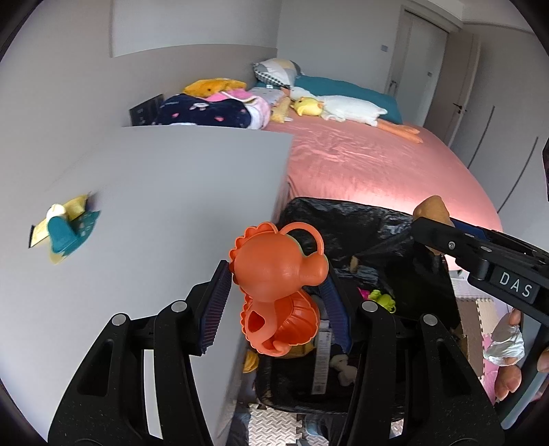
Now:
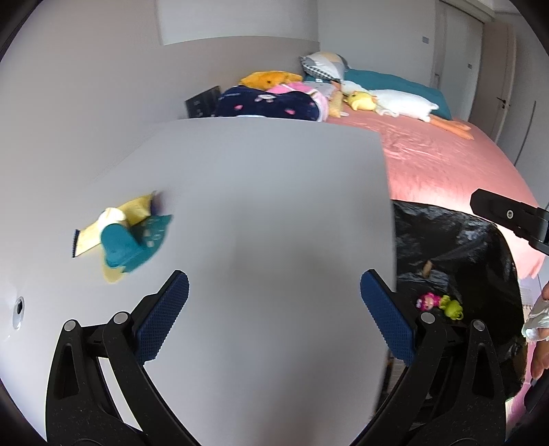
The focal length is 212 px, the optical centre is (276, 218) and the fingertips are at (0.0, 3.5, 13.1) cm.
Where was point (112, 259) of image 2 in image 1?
[56, 247]
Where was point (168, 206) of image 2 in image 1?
[99, 204]
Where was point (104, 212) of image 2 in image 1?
[51, 208]
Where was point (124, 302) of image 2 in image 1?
[62, 279]
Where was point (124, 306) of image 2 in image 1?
[62, 282]
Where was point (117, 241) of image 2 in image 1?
[60, 232]
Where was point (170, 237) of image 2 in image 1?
[97, 228]
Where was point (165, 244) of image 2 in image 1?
[93, 233]
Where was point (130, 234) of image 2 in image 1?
[69, 226]
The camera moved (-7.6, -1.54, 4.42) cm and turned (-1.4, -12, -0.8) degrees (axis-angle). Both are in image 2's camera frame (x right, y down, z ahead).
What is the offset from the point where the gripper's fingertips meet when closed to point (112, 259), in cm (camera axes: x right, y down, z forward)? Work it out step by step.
In image 1: (56, 247)
Lens distortion: too large to triangulate
Depth by eye ≈ 17.3 cm
Right of the camera ≈ -17.4 cm
Down from the camera ≈ 4.4 cm
Offset = (right, down, depth) − fingertips = (-17.4, 4.4, 17.3) − (0.0, 3.5, 13.1) = (-17.4, 0.9, 4.2) cm
If I closed now, would that point be between the fingertips? no
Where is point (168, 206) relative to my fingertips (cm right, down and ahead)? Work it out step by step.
In image 1: (99, 204)
Lens distortion: too large to triangulate
Depth by eye ≈ 23.8 cm
Right of the camera ≈ -13.2 cm
Down from the camera ≈ -1.5 cm
Offset = (right, down, depth) − fingertips = (-13.2, -1.5, 23.8) − (0.0, 3.5, 13.1) = (-13.2, -5.0, 10.7) cm
If I closed now, would that point be between the fingertips? no
